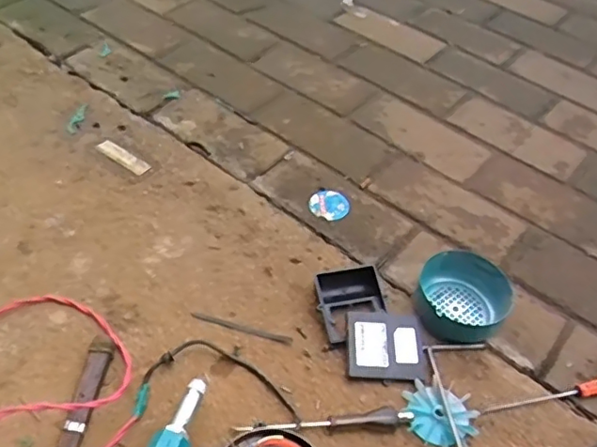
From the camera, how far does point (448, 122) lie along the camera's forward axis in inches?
55.27

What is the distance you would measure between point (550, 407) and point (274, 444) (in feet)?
1.59

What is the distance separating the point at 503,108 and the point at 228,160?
76.1 cm

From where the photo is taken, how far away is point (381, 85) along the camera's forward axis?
1453 millimetres

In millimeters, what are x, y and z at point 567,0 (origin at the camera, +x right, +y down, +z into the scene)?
(1055, -876, 2298)

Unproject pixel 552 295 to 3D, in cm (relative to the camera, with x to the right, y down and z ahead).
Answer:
(44.5, 12.6, 102.7)

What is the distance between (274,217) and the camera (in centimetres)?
109.3

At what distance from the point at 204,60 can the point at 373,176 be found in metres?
0.54

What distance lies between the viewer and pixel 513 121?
4.787 feet

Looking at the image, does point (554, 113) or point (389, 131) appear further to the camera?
point (554, 113)

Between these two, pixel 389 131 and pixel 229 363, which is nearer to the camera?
pixel 229 363

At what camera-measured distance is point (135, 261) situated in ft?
3.25

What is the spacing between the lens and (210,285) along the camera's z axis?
3.194 ft

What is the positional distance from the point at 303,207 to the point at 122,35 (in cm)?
75.0

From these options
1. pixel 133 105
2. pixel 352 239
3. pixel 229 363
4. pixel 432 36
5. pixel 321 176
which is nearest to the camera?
pixel 229 363

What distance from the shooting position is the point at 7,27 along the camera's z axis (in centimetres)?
146.4

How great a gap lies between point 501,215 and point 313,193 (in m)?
0.38

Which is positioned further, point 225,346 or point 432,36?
point 432,36

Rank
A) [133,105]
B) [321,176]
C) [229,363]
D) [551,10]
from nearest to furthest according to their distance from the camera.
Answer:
[229,363] < [321,176] < [133,105] < [551,10]

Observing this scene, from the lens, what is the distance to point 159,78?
1.37m

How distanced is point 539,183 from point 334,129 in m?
0.47

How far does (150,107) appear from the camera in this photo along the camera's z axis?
4.249 feet

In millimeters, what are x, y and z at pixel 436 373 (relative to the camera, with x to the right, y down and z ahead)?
(209, 227, 885)
